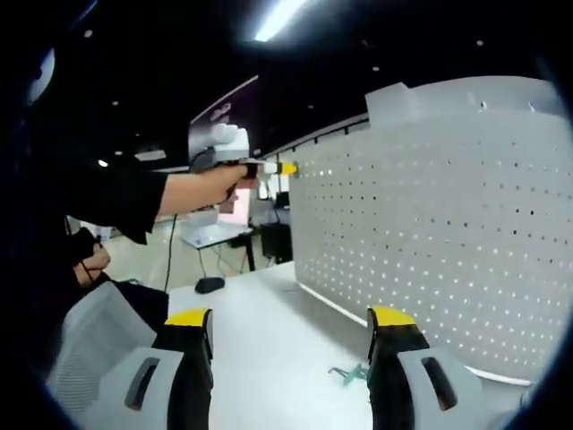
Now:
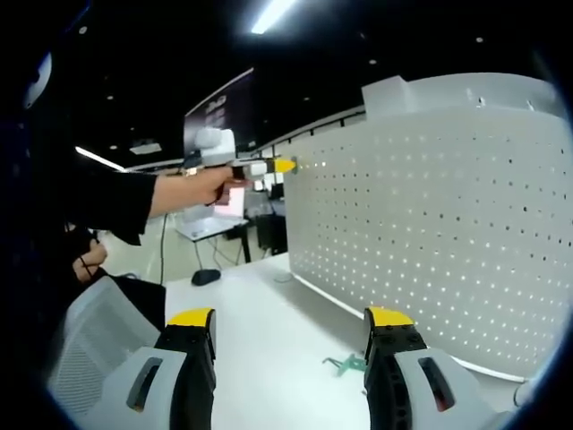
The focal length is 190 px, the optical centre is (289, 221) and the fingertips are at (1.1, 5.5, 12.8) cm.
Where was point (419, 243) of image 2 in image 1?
[426, 250]
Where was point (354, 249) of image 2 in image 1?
[361, 257]
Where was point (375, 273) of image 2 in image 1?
[382, 282]
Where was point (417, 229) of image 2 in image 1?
[424, 237]
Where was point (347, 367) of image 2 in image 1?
[353, 377]
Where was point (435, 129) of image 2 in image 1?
[440, 135]
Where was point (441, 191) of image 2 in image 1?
[448, 197]
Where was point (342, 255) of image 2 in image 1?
[348, 264]
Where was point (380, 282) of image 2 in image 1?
[387, 291]
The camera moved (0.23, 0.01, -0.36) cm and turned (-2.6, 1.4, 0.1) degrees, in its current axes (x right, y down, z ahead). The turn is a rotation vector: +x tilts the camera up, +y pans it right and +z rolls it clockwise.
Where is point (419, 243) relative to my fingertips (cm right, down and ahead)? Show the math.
Same point in image 1: (426, 250)
Lens distortion: too large to triangulate
Depth by eye: about 22.4 cm
Right of the camera: about 18.6 cm
Down from the camera: about 3.1 cm
From the fingertips = (right, down, depth) - fingertips = (18.6, 3.1, 22.4) - (1.1, 5.5, 12.8) = (17.5, -2.4, 9.6) cm
Between the fingers? no
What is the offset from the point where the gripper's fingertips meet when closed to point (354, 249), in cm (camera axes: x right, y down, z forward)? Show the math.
Same point in image 1: (361, 257)
Lens distortion: small
Corrected for the turn = (361, 257) rotated by (2.6, -1.4, -0.1) degrees = (355, 248)
Parallax in x = 355 - 354 = 1 px, too small to triangulate
Depth by eye: about 33.5 cm
Right of the camera: about 12.1 cm
Down from the camera: about 5.2 cm
From the fingertips = (right, down, depth) - fingertips = (12.1, 5.2, 33.5) - (1.1, 5.5, 12.8) = (11.0, -0.3, 20.7) cm
Between the fingers? no
